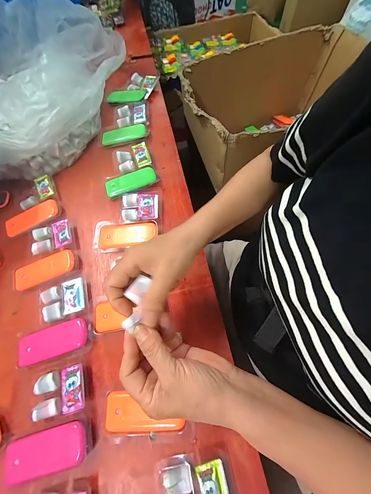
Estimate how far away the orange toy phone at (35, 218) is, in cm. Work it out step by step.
Opposite edges: (6, 231), (58, 204)
Real size across the line of sight: about 11.4 cm
Size in pixels = sqrt((58 - 6)^2 + (231 - 204)^2) = 59 px
Focal length: about 200 px
Depth = focal length * real size / size in pixels = 200 * 11.4 / 59 = 38.6 cm
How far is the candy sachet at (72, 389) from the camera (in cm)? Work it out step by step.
Opposite edges: (71, 365), (73, 413)
Real size across the line of sight: about 6.4 cm
Size in pixels = sqrt((73 - 71)^2 + (413 - 365)^2) = 48 px
Depth = focal length * real size / size in pixels = 200 * 6.4 / 48 = 26.7 cm
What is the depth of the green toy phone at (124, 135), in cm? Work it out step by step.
Opposite edges: (101, 140), (147, 130)
Real size across the line of sight: about 11.1 cm
Size in pixels = sqrt((147 - 101)^2 + (140 - 130)^2) = 47 px
Depth = focal length * real size / size in pixels = 200 * 11.1 / 47 = 47.2 cm
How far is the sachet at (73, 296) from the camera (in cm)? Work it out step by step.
Opposite edges: (73, 279), (75, 313)
Real size across the line of sight: about 5.5 cm
Size in pixels = sqrt((75 - 73)^2 + (313 - 279)^2) = 34 px
Depth = focal length * real size / size in pixels = 200 * 5.5 / 34 = 32.4 cm
